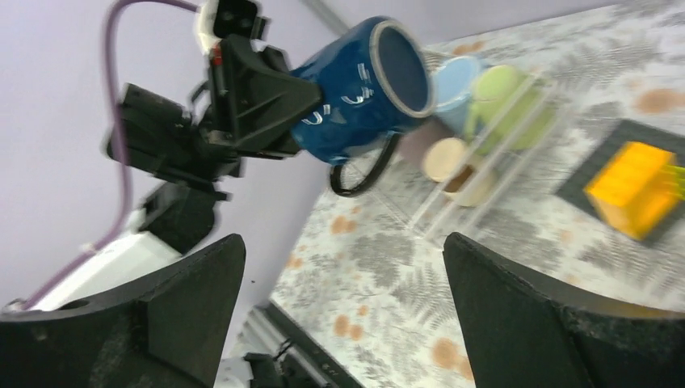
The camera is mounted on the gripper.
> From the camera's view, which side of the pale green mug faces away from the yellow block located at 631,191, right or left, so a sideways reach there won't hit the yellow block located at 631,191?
Left
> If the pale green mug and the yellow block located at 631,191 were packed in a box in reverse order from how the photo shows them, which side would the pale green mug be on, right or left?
Right
